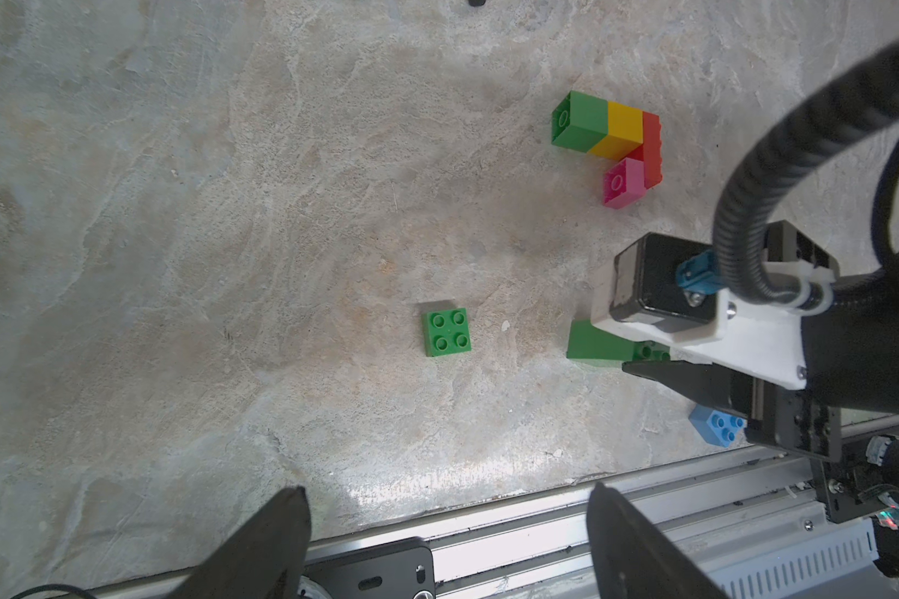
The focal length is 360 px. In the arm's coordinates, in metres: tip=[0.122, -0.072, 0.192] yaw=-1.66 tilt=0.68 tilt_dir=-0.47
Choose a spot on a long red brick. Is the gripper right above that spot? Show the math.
Long red brick: pixel (651, 146)
Going straight down, the gripper lands at: (378, 407)
Gap right in the image ≈ 0.241 m
Gap up in the image ≈ 0.212 m
Image right, in the arm's axes = (cos(yaw), sin(yaw)) = (cos(-1.66), sin(-1.66)) = (-0.089, -0.996)
Image up, in the arm's axes = (-sin(yaw), cos(yaw)) = (0.996, -0.089)
Move = gap right · image right + gap up · image up = 0.241 · (-0.089, -0.996) + 0.212 · (0.996, -0.089) = (0.190, -0.259) m
Goal = tip + move = (0.122, -0.072) + (0.190, -0.259) = (0.312, -0.331) m
Length of the move = √(0.190² + (-0.259)²) = 0.321 m
Lined up (within 0.02 m)? 0.321 ≥ 0.02, so no
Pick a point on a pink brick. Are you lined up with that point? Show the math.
Pink brick: pixel (623, 183)
Going straight down, the gripper lands at: (378, 407)
Gap right in the image ≈ 0.213 m
Gap up in the image ≈ 0.178 m
Image right, in the arm's axes = (cos(yaw), sin(yaw)) = (cos(-1.66), sin(-1.66)) = (-0.089, -0.996)
Image up, in the arm's axes = (-sin(yaw), cos(yaw)) = (0.996, -0.089)
Move = gap right · image right + gap up · image up = 0.213 · (-0.089, -0.996) + 0.178 · (0.996, -0.089) = (0.158, -0.228) m
Goal = tip + move = (0.122, -0.072) + (0.158, -0.228) = (0.280, -0.300) m
Length of the move = √(0.158² + (-0.228)²) = 0.277 m
Lined up (within 0.02 m)? 0.277 ≥ 0.02, so no
